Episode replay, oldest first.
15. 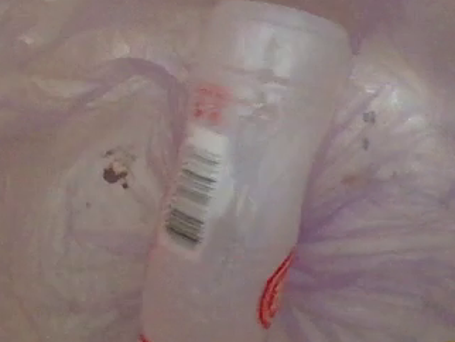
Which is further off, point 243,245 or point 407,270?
point 407,270
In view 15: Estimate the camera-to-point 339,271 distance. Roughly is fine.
25 centimetres
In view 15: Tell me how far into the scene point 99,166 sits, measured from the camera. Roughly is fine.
25 centimetres
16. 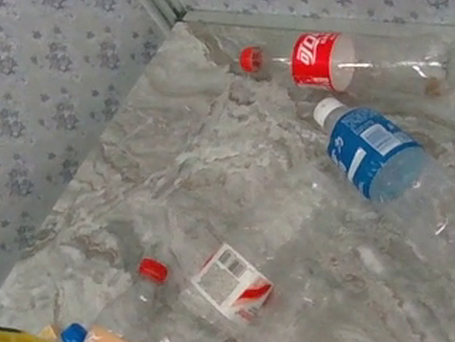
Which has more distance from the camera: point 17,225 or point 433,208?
point 17,225
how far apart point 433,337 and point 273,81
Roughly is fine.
35 centimetres
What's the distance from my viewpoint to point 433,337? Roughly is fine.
45 centimetres
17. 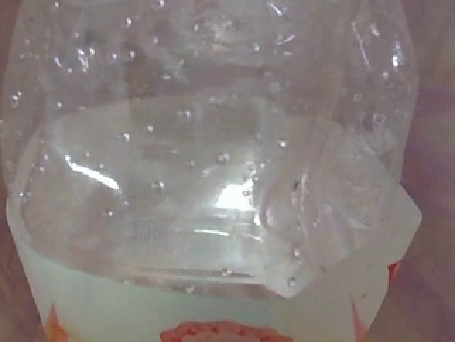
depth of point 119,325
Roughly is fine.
6 centimetres
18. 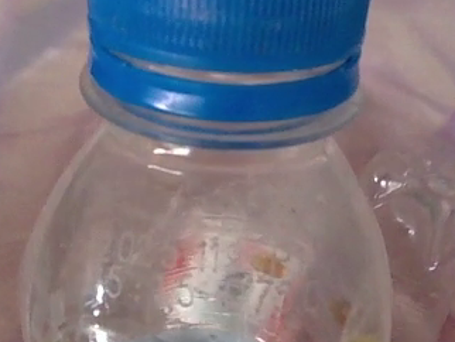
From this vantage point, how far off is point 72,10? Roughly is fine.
16 centimetres
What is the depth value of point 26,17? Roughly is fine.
15 centimetres
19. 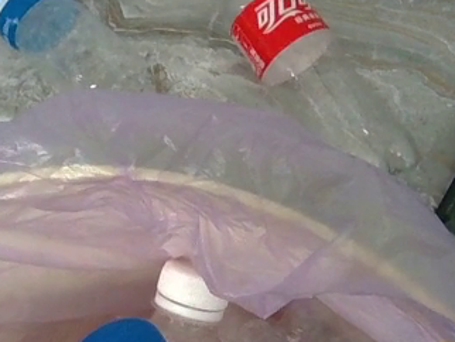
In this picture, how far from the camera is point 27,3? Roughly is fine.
43 centimetres
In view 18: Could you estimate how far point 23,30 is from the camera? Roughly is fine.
15 centimetres
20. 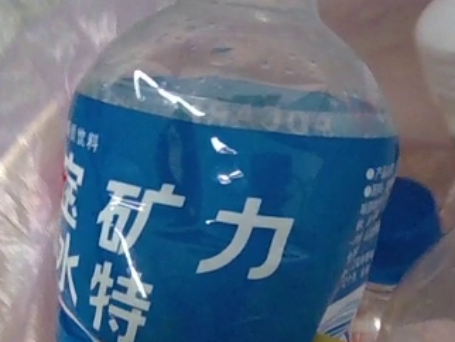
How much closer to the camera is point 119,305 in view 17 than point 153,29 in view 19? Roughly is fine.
41 centimetres
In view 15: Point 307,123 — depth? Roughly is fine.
18 centimetres
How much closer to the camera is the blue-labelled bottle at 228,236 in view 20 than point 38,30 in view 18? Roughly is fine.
8 centimetres
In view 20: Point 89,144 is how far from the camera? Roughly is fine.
8 centimetres
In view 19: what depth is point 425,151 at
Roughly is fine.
42 centimetres
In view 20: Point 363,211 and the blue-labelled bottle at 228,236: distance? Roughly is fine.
2 centimetres
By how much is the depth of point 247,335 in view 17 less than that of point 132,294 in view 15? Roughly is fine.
20 centimetres
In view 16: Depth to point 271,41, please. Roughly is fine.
72 centimetres
